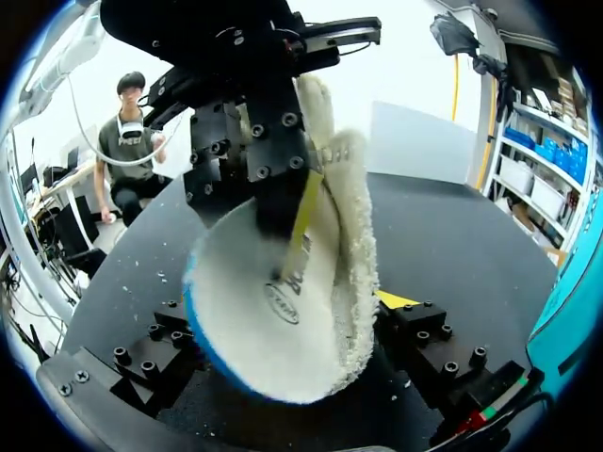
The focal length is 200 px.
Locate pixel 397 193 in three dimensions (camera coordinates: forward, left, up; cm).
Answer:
(28.0, -14.6, 4.6)

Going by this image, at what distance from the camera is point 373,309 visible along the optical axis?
7.6cm

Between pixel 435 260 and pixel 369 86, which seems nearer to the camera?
pixel 435 260

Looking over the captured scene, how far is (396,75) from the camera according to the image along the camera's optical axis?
115.5cm

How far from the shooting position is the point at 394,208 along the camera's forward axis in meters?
0.238

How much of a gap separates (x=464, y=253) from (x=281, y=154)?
0.215 m

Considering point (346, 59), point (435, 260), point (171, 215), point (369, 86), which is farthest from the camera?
point (369, 86)

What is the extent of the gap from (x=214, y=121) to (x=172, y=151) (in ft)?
5.648

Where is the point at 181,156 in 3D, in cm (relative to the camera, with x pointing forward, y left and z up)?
(137.3, 100.4, 55.4)

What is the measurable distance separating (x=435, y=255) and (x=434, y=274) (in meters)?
0.029

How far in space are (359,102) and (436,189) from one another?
4.466ft

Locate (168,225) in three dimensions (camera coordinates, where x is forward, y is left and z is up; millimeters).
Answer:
(191, 153, -2)

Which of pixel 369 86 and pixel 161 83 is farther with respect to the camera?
pixel 369 86

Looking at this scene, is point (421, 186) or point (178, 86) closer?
point (178, 86)

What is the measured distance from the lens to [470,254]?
0.159m

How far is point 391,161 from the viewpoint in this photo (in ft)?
1.136

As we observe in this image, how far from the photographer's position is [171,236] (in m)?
0.174

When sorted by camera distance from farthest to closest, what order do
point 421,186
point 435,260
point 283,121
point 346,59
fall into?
1. point 346,59
2. point 421,186
3. point 435,260
4. point 283,121

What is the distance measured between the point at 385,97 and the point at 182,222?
1.700m

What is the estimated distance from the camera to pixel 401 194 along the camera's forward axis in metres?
0.278

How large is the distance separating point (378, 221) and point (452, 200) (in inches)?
7.79

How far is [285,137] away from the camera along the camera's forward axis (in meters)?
0.064

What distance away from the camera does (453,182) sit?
0.365 m
